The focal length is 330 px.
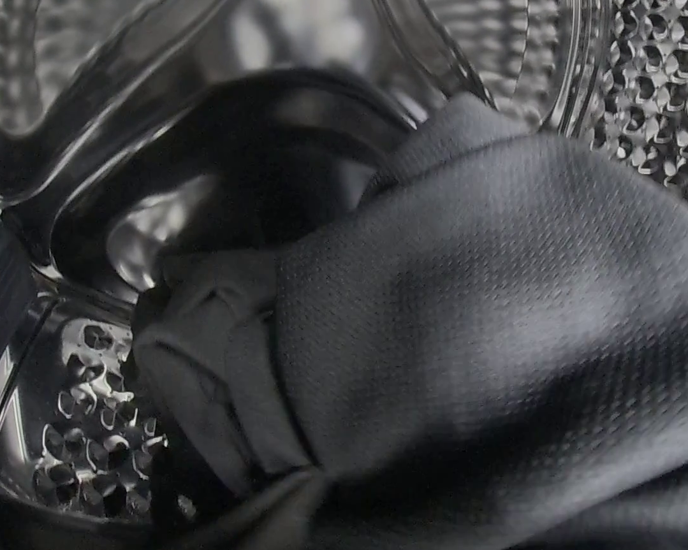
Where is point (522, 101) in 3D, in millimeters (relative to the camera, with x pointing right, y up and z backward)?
(147, 158, -245)

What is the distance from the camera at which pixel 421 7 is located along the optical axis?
0.176m

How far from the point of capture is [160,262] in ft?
0.843

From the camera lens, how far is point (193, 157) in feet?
0.675

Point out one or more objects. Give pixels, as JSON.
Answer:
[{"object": "garment", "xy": [519, 349]}]

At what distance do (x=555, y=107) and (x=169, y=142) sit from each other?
1.025 ft

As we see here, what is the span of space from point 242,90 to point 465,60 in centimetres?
15.4

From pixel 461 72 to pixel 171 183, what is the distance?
8.39 inches

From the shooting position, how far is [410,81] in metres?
0.200

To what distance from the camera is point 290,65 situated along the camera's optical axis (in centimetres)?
17.7

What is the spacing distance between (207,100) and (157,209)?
87mm

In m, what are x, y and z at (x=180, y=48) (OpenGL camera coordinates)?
(-0.096, 0.122, -0.162)

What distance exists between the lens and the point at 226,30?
16.1cm

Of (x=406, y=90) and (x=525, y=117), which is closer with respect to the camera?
(x=406, y=90)

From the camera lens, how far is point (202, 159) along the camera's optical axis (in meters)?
0.208

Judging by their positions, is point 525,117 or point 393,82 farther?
point 525,117

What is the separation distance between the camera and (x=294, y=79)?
182mm
